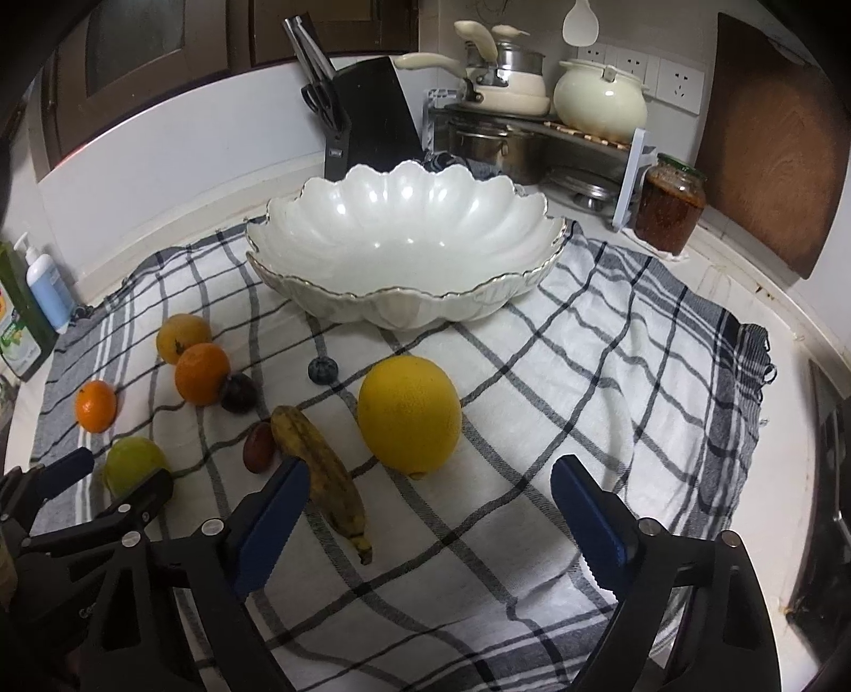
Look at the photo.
how far apart the knife block located at (379, 136) and the jar located at (672, 205)
Answer in a sentence.
Answer:
I'd say 446 millimetres.
The jar located at (672, 205) is how far from the camera? Tell me briefly.
Answer:
322 millimetres or so.
Could you tell me the width of the lemon located at (409, 407)? Tell me briefly.
Answer:
The lemon located at (409, 407): about 52 millimetres.
Estimate how far the lemon located at (409, 407) lies from the white scalloped bowl located at (409, 246) in the physical scene. Tell me briefly.
Answer:
About 236 millimetres apart.
